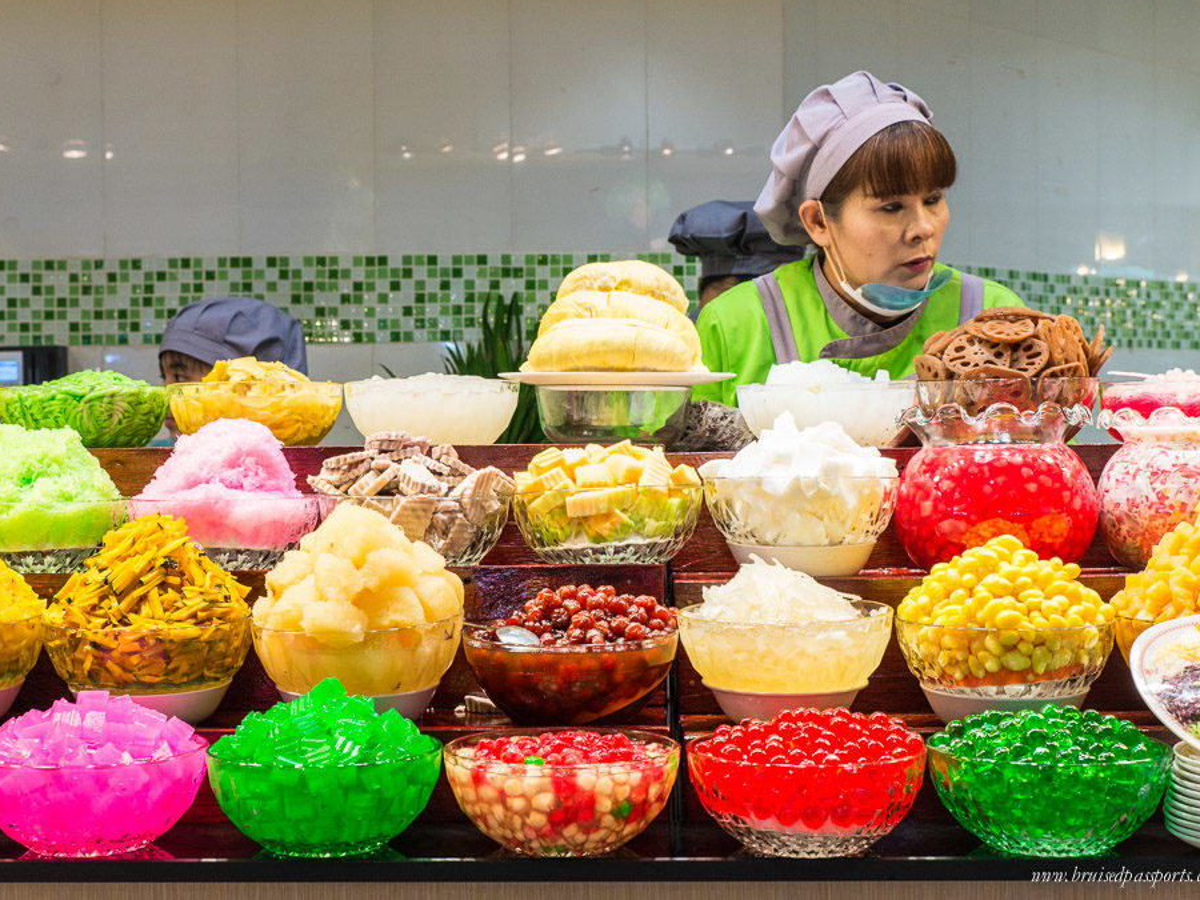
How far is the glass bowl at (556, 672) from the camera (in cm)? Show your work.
Edges: (465, 657), (674, 658)
Real span ≈ 29.4 cm
Apparent span = √((674 - 465)² + (658 - 657)²) = 209 px
Focal length ≈ 1280 px
Depth = focal length × real span / apparent span = 1280 × 29.4 / 209 = 180.1 cm
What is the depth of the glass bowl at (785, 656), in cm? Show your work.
Edges: (681, 642), (893, 627)
Real span ≈ 29.6 cm
Apparent span = √((893 - 681)² + (642 - 627)²) = 213 px
Depth = focal length × real span / apparent span = 1280 × 29.6 / 213 = 177.9 cm
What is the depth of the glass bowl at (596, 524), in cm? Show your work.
Edges: (514, 515), (701, 509)
Real span ≈ 29.9 cm
Apparent span = √((701 - 514)² + (515 - 509)²) = 187 px
Depth = focal length × real span / apparent span = 1280 × 29.9 / 187 = 204.7 cm
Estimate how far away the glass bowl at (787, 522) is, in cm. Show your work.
Edges: (704, 499), (894, 505)
Real span ≈ 29.7 cm
Apparent span = √((894 - 704)² + (505 - 499)²) = 190 px
Depth = focal length × real span / apparent span = 1280 × 29.7 / 190 = 200.1 cm
